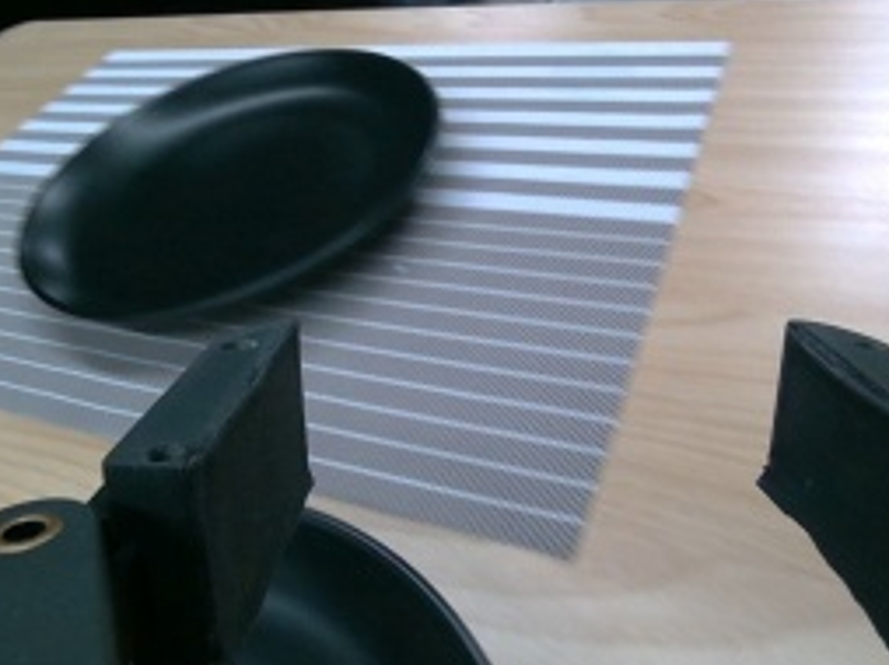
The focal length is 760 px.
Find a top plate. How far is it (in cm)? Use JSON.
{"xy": [250, 176], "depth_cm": 39.1}
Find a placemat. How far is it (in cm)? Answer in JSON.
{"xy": [470, 327], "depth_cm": 29.5}
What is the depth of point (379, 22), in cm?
50.5
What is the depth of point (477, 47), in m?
0.451
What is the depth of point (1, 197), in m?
0.449
